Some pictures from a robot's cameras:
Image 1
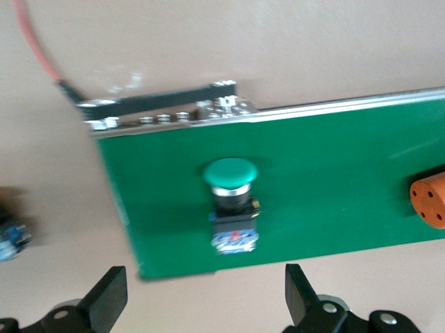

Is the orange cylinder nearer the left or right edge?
Right
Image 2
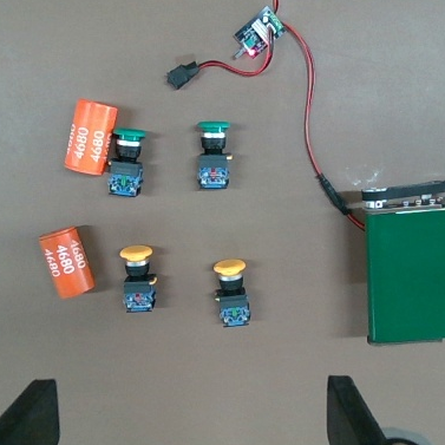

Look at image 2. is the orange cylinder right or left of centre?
Left
